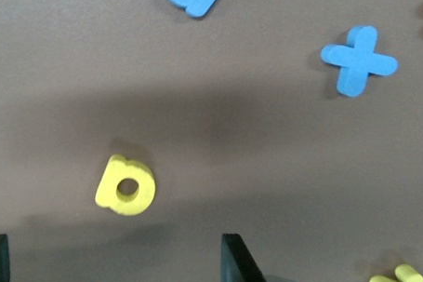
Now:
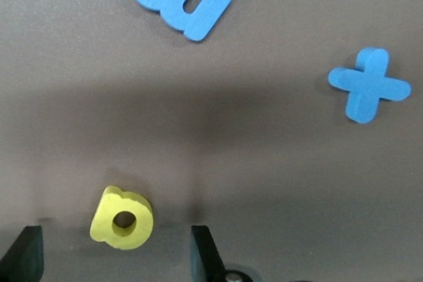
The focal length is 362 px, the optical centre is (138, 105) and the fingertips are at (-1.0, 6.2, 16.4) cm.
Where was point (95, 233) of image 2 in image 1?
[100, 198]
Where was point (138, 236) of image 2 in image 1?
[141, 202]
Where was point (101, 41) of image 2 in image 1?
[109, 17]
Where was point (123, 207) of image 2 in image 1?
[127, 173]
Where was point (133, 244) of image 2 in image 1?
[136, 209]
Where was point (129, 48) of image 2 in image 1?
[135, 24]
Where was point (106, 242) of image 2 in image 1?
[110, 207]
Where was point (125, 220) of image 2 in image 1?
[128, 188]
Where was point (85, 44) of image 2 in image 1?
[94, 20]
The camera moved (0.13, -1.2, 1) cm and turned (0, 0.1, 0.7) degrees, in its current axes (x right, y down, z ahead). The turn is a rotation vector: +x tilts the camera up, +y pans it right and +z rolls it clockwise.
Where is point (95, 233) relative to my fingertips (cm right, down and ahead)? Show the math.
Same point in image 1: (100, 198)
Lens distortion: small
With the camera's turn undone = (100, 198) rotated by (0, -0.1, -0.7) degrees = (101, 198)
Shift in y = 198 - 233 = -35 px
Pixels from centre = 198 - 105 = 93 px
Depth = (focal length * move down - pixels from centre * move ahead) / shift = (362 * (-1.2) - 93 * 1) / (-35) = (-434.4 - 93) / (-35) = -527.4 / (-35) = 15.1 cm
Right of the camera = (x - centre x) * depth / focal length = (95 - 138) * 15.1 / 362 = -1.8 cm
Down from the camera = (y - centre y) * depth / focal length = (233 - 105) * 15.1 / 362 = 5.3 cm
Offset = (right, down, depth) - fingertips = (-1.8, 5.3, 15.1) - (-1.0, 6.2, 16.4) = (-0.8, -0.9, -1.3) cm
Is that point where the fingertips would close? yes
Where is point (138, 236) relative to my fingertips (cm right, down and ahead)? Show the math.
Same point in image 1: (141, 202)
Lens distortion: small
With the camera's turn undone = (141, 202) rotated by (0, -0.1, -0.7) degrees = (142, 202)
Shift in y = 202 - 236 = -34 px
Pixels from centre = 202 - 105 = 97 px
Depth = (focal length * move down - pixels from centre * move ahead) / shift = (362 * (-1.2) - 97 * 1) / (-34) = (-434.4 - 97) / (-34) = -531.4 / (-34) = 15.6 cm
Right of the camera = (x - centre x) * depth / focal length = (138 - 138) * 15.6 / 362 = 0.0 cm
Down from the camera = (y - centre y) * depth / focal length = (236 - 105) * 15.6 / 362 = 5.6 cm
Offset = (right, down, depth) - fingertips = (0.0, 5.6, 15.6) - (-1.0, 6.2, 16.4) = (1.0, -0.6, -0.8) cm
Is that point where the fingertips would close? yes
